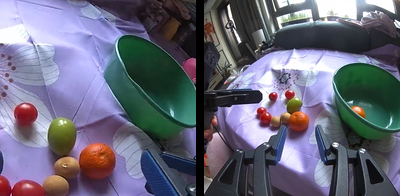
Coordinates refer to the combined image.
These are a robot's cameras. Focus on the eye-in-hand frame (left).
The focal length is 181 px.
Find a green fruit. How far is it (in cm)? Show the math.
Pixel: (62, 135)
Opposite edges: (54, 153), (68, 119)
Span in pixels = √((68 - 54)² + (153 - 119)²) = 37 px
True span ≈ 4.2 cm
Depth = focal length × true span / span in pixels = 181 × 4.2 / 37 = 20.5 cm
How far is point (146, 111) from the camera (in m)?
0.22
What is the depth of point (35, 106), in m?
0.21
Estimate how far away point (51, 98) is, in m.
0.24
